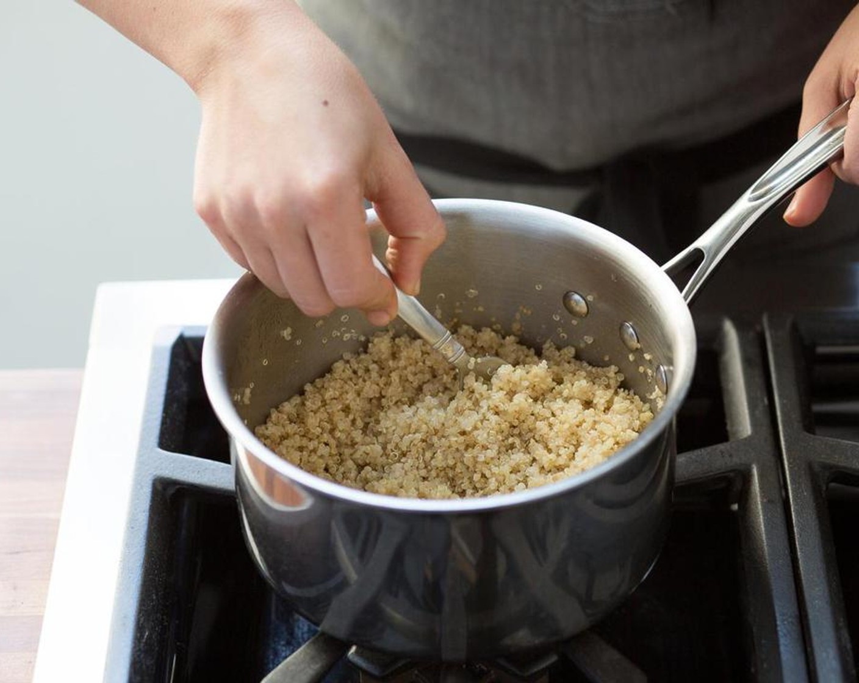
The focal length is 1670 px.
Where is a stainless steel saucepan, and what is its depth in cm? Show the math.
Position in the image: (492, 536)
Endpoints: (280, 593), (842, 134)
Span in pixels = √((842 − 280)² + (593 − 134)²) = 726 px
Actual span ≈ 29.0 cm
Distance from the camera = focal length × actual span ÷ span in pixels = 1670 × 29.0 ÷ 726 = 66.7 cm
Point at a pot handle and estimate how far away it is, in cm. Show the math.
Position in the image: (762, 199)
Endpoints: (681, 290), (851, 100)
Span in pixels = √((851 − 681)² + (290 − 100)²) = 255 px
Actual span ≈ 11.3 cm
Distance from the camera = focal length × actual span ÷ span in pixels = 1670 × 11.3 ÷ 255 = 74.0 cm
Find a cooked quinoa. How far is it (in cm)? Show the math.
Position in the image: (448, 425)
Endpoints: (256, 432), (651, 411)
Span in pixels = √((651 − 256)² + (432 − 411)²) = 396 px
Actual span ≈ 17.7 cm
Distance from the camera = focal length × actual span ÷ span in pixels = 1670 × 17.7 ÷ 396 = 74.6 cm
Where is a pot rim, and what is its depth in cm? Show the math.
Position in the image: (494, 501)
Endpoints: (226, 429), (693, 332)
Span in pixels = √((693 − 226)² + (429 − 332)²) = 477 px
Actual span ≈ 18.6 cm
Distance from the camera = focal length × actual span ÷ span in pixels = 1670 × 18.6 ÷ 477 = 65.1 cm
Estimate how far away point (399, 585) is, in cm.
64.2
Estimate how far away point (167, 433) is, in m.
0.772
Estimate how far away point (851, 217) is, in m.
0.954
